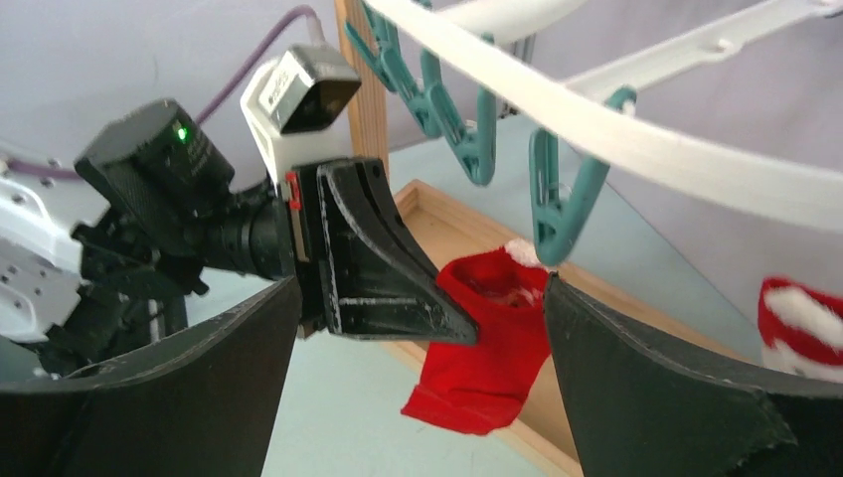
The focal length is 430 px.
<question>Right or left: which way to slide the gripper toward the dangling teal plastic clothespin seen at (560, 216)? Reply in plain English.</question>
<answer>Right!</answer>
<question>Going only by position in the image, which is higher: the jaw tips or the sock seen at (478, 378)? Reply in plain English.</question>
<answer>In the image, the jaw tips appear higher than the sock seen at (478, 378).</answer>
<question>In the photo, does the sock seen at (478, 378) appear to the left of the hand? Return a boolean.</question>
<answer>False</answer>
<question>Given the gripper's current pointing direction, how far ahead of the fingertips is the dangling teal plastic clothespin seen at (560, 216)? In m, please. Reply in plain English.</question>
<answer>0.029 metres ahead.</answer>
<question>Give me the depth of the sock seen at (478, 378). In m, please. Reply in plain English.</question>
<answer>Estimated at 0.242 metres.</answer>
